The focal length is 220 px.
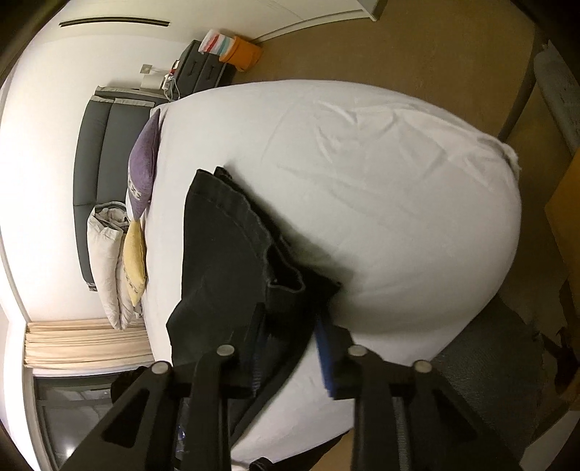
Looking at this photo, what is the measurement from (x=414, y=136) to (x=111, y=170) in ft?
6.820

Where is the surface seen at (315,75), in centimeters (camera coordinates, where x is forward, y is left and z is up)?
(79.3, -12.6, 82.0)

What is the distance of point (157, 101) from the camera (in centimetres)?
123.8

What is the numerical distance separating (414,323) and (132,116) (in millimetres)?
2052

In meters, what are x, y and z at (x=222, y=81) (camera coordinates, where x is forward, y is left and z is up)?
(1.288, 0.515, 1.317)

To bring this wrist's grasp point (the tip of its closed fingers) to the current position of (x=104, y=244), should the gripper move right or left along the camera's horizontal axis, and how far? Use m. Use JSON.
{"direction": "left", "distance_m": 1.291}

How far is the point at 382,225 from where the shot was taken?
11.8 centimetres

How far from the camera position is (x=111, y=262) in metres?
1.215

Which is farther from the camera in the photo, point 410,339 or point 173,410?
point 410,339

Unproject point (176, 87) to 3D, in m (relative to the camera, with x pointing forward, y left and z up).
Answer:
(1.144, 0.824, 1.211)

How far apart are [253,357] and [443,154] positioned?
13.4 cm

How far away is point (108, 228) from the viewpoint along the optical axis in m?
1.186

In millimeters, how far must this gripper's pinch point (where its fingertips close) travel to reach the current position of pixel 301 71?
1195

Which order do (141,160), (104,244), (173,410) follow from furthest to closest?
(104,244) > (141,160) > (173,410)

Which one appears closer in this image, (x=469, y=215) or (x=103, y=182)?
(x=469, y=215)

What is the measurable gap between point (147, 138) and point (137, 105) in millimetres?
1007

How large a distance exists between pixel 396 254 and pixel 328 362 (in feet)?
0.228

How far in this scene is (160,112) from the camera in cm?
83.4

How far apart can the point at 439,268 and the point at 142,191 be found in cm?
102.7

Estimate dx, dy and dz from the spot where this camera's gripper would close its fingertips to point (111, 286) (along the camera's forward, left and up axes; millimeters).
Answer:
(1159, 1360, -235)

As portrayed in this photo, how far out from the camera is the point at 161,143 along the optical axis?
740 millimetres

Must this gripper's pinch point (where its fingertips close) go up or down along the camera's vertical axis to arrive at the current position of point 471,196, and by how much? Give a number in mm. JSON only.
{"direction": "up", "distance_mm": 63}

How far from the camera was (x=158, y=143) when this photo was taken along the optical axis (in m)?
0.764

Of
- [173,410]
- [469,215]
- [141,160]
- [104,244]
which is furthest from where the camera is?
[104,244]

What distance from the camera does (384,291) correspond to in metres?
0.116

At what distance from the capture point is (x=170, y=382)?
6.1 cm

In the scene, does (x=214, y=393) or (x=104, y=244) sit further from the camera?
(x=104, y=244)
